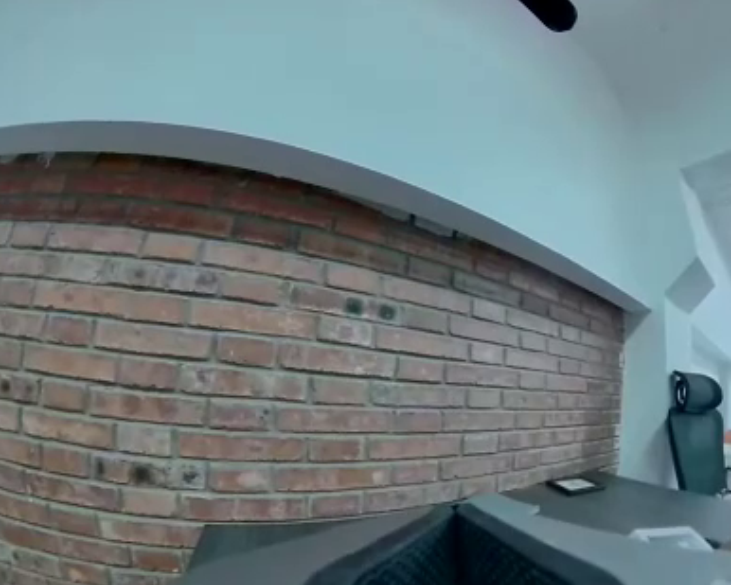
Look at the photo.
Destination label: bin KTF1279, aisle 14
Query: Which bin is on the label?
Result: KTF1279
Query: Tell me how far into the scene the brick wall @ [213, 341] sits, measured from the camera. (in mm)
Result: 502 mm
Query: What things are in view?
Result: A brick wall, pale painted walls, a dark desk-like surface, a black office chair with a headrest, and a dark padded object in the foreground.
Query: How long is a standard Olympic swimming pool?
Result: 50 metres
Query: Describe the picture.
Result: A wide, distorted view of a room shows a reddish brick wall below a pale painted wall, with dark surfaces along the bottom and an office chair at the right.
